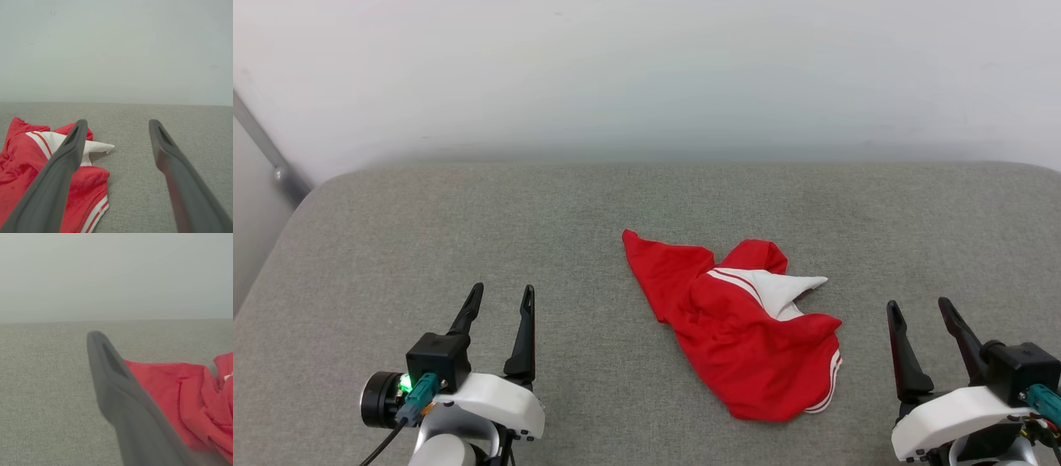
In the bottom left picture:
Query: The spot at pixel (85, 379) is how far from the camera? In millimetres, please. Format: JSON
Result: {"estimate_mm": 336}
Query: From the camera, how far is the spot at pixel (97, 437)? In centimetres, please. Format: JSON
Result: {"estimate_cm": 26.9}
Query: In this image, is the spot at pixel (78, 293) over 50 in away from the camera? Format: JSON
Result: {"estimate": false}
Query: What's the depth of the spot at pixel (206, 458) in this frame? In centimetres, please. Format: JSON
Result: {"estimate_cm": 27.7}
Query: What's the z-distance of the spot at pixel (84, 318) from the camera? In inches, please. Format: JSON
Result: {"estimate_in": 25.9}
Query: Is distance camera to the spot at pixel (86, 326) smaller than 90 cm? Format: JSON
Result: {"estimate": true}
